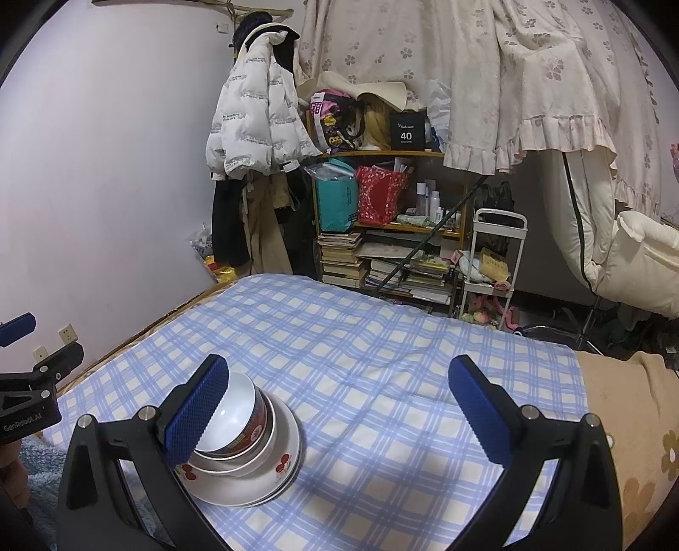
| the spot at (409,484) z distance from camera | 9.2 inches |
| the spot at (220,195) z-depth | 43.8 inches |
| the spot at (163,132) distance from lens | 37.1 inches |
